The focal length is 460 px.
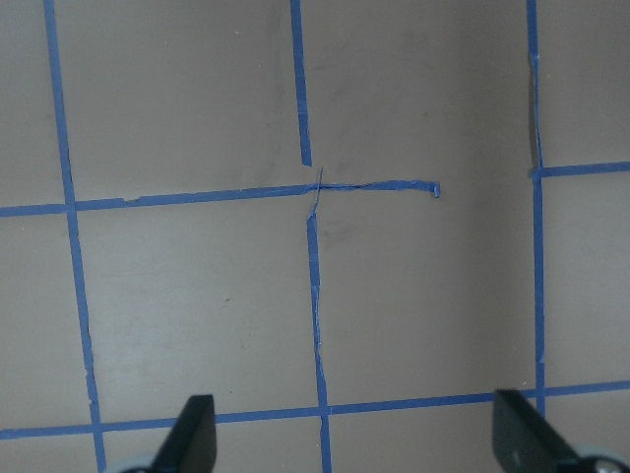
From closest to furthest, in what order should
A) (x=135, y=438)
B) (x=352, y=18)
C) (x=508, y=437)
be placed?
1. (x=508, y=437)
2. (x=352, y=18)
3. (x=135, y=438)

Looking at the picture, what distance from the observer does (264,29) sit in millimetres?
457

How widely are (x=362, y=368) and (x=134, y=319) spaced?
25.0 cm

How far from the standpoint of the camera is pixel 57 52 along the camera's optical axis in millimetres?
452

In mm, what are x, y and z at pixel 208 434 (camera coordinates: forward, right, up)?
(137, -33, -59)

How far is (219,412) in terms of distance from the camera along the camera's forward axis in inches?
19.69

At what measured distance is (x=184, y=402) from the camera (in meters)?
0.498

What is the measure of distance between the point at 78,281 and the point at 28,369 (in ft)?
0.372

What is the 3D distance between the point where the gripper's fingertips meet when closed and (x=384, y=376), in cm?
35.7

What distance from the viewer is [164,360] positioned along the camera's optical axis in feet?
1.615

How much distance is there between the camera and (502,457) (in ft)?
0.454

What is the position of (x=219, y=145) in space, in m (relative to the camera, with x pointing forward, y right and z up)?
(0.468, -0.100, 0.093)

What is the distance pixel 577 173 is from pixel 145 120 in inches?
17.73

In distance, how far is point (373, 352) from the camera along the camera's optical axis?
1.627 ft

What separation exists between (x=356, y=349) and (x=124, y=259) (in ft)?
0.865

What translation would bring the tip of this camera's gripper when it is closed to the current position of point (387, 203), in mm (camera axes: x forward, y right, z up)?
(319, 62, 92)

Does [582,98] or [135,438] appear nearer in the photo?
[582,98]

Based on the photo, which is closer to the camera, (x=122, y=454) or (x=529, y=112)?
(x=529, y=112)

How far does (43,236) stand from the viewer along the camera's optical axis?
1.554ft

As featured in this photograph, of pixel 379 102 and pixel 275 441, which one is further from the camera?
pixel 275 441

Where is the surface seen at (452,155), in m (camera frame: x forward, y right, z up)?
(0.475, 0.140, 0.084)

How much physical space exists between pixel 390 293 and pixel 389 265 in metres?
0.030

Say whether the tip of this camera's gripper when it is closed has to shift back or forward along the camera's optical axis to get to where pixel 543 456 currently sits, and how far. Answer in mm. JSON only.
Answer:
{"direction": "back", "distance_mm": 48}

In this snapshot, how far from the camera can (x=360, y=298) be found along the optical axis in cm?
48.9

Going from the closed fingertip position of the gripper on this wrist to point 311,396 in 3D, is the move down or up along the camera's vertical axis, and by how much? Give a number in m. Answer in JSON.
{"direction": "down", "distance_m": 0.117}

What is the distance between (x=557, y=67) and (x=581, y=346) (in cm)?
29.8

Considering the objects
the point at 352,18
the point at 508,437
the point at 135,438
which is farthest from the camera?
the point at 135,438
